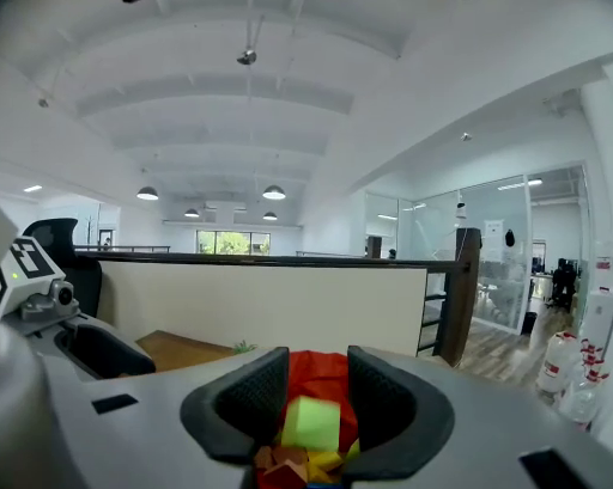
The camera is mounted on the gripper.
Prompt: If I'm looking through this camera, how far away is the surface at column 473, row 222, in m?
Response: That's 2.43 metres.

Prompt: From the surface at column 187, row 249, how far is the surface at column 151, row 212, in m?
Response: That's roughly 1.64 metres.

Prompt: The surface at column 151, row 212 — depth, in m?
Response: It's roughly 4.66 metres from the lens.

